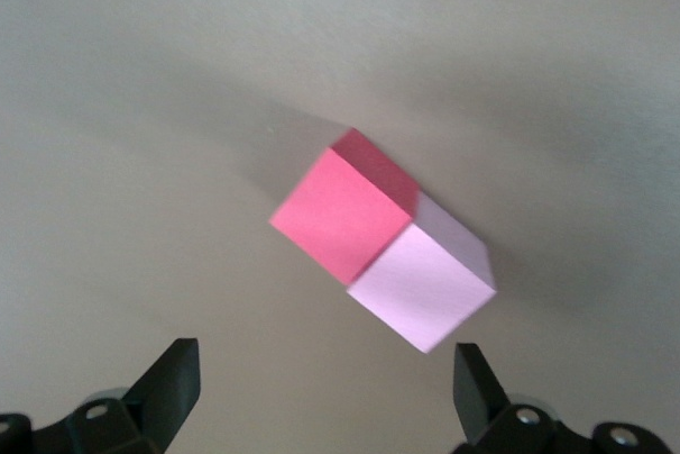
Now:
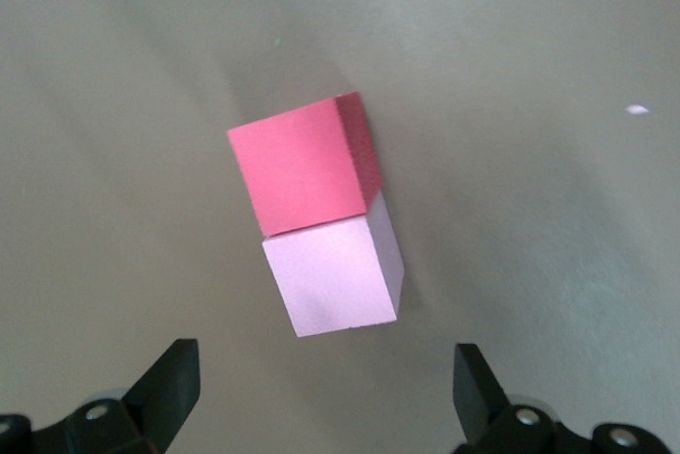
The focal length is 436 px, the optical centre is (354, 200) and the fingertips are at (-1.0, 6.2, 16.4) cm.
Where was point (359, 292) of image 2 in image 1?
[451, 286]
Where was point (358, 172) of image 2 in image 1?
[385, 190]
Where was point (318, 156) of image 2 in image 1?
[346, 198]
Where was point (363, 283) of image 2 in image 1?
[449, 277]
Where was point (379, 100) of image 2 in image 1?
[374, 122]
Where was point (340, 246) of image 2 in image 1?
[411, 258]
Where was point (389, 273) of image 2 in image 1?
[467, 256]
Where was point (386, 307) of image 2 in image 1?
[480, 286]
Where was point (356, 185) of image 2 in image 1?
[390, 202]
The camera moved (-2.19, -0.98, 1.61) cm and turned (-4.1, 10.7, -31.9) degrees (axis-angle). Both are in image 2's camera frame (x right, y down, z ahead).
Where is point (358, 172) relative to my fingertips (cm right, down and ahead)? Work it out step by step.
In image 1: (385, 190)
Lens distortion: small
Without the rotation = (385, 190) rotated by (4.1, -10.7, 31.9) degrees = (317, 156)
Shift in x = 317 − 358 = -41 px
Pixels from centre = 317 − 354 = -37 px
Depth = (focal length × move right − pixels from centre × move ahead) / shift = (436 × (-2.19) − (-37) × 1.61) / (-41) = (-954.84 − (-59.57)) / (-41) = -895.27 / (-41) = 21.8 cm
Right of the camera = (x − centre x) × depth / focal length = (358 − 354) × 21.8 / 436 = 0.2 cm
Down from the camera = (y − centre y) × depth / focal length = (172 − 200) × 21.8 / 436 = -1.4 cm
From the fingertips = (right, down, depth) − fingertips = (0.2, -1.4, 21.8) − (-1.0, 6.2, 16.4) = (1.2, -7.6, 5.4) cm
Between the fingers? no
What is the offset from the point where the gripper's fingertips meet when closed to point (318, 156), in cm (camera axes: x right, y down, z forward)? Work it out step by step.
In image 1: (346, 198)
Lens distortion: small
Without the rotation = (346, 198) rotated by (4.1, -10.7, 31.9) degrees = (278, 141)
Shift in x = 278 − 318 = -40 px
Pixels from centre = 278 − 354 = -76 px
Depth = (focal length × move right − pixels from centre × move ahead) / shift = (436 × (-2.19) − (-76) × 1.61) / (-40) = (-954.84 − (-122.36)) / (-40) = -832.48 / (-40) = 20.8 cm
Right of the camera = (x − centre x) × depth / focal length = (318 − 354) × 20.8 / 436 = -1.7 cm
Down from the camera = (y − centre y) × depth / focal length = (156 − 200) × 20.8 / 436 = -2.1 cm
From the fingertips = (right, down, depth) − fingertips = (-1.7, -2.1, 20.8) − (-1.0, 6.2, 16.4) = (-0.7, -8.3, 4.4) cm
Between the fingers? no
